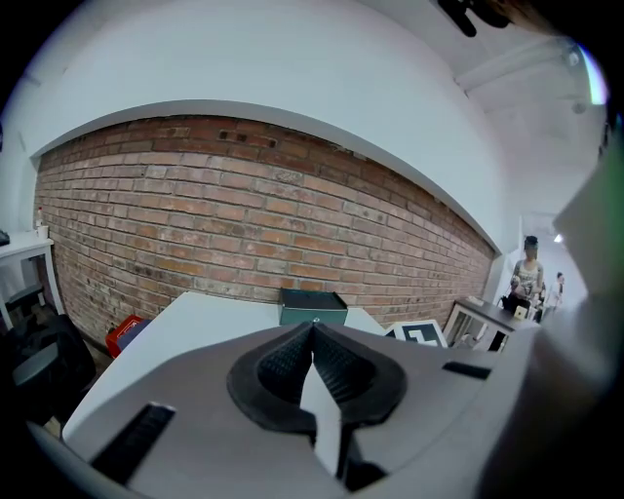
The Euclidean distance from the brick wall at pixel (244, 224) to point (239, 154) measures 271 millimetres.
The depth of point (343, 362) is 71 millimetres.
Measured point to point, point (220, 196) and point (398, 201) are 803 millimetres apart.
Measured in 3D, the distance from point (411, 207) to point (230, 193) is 877 millimetres.
